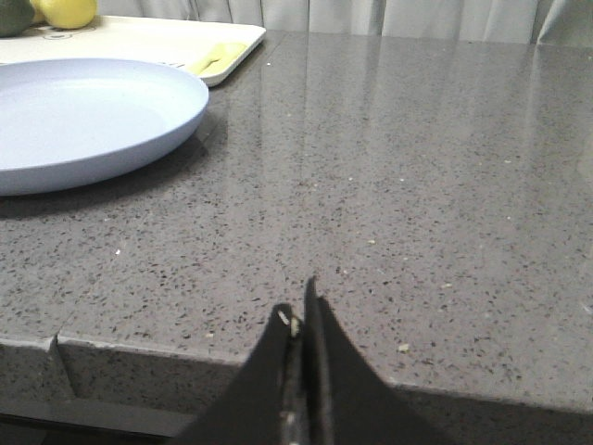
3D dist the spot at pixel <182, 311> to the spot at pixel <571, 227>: 220 mm.
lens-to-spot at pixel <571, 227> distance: 263 mm.
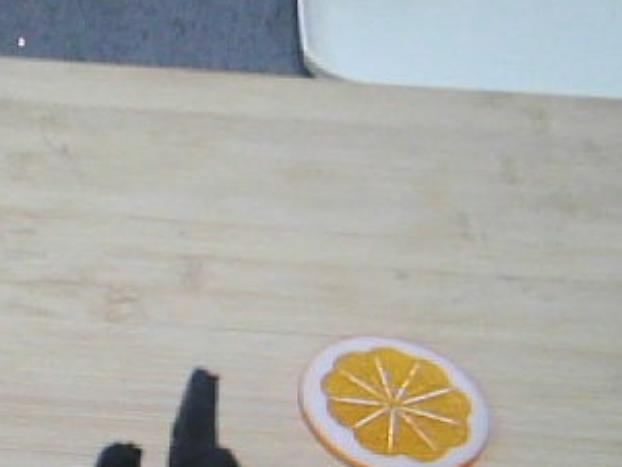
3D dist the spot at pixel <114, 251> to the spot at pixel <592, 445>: 173 mm.
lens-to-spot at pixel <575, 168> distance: 445 mm.
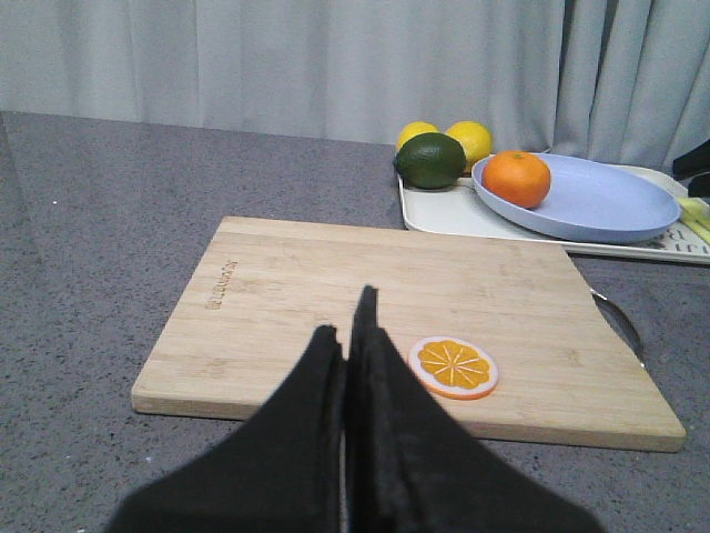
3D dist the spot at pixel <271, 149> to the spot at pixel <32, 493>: 558 mm.
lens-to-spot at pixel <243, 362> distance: 347 mm.
